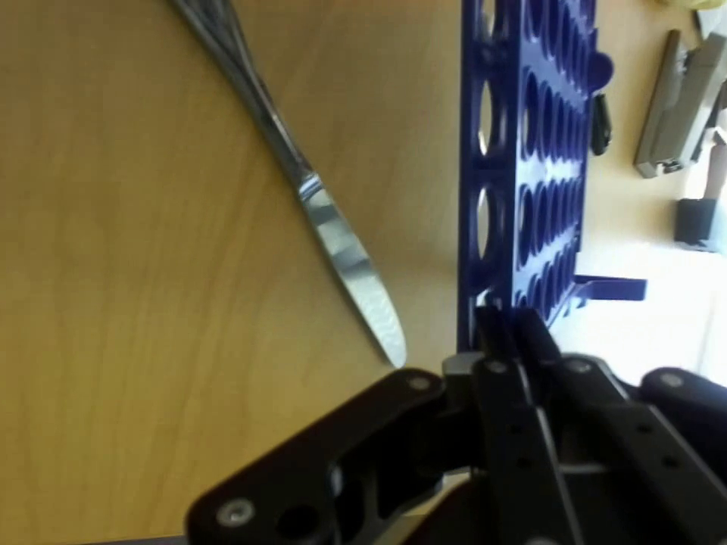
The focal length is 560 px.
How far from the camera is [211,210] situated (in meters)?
0.261

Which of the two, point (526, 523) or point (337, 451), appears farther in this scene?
point (337, 451)

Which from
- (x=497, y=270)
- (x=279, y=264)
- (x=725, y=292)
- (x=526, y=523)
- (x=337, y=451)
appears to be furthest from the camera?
(x=725, y=292)

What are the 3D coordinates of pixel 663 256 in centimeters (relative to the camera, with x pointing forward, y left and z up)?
(60.2, -33.9, 1.8)

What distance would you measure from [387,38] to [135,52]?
13.7 cm

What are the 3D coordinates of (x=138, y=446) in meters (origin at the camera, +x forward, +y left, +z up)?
(0.257, 0.100, -0.078)

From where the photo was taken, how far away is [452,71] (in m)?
0.347

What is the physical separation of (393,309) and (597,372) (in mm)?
212

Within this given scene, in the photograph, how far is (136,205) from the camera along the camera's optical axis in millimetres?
241

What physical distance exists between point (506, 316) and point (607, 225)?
0.404 meters

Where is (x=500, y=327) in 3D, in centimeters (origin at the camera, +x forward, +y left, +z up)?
(14.8, -3.7, -1.5)

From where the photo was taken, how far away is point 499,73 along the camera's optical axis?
0.167m

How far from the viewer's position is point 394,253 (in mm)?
338

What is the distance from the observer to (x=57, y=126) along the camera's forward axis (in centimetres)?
21.9

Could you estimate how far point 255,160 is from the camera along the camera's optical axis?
0.891ft

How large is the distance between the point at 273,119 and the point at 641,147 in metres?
0.410

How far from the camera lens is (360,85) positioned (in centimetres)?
30.3

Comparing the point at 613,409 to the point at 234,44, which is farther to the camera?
the point at 234,44

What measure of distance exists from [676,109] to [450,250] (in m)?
0.316

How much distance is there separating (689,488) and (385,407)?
0.055 metres

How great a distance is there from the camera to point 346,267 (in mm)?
305

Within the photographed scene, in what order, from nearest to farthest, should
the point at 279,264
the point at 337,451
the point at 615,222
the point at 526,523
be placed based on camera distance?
the point at 526,523
the point at 337,451
the point at 279,264
the point at 615,222
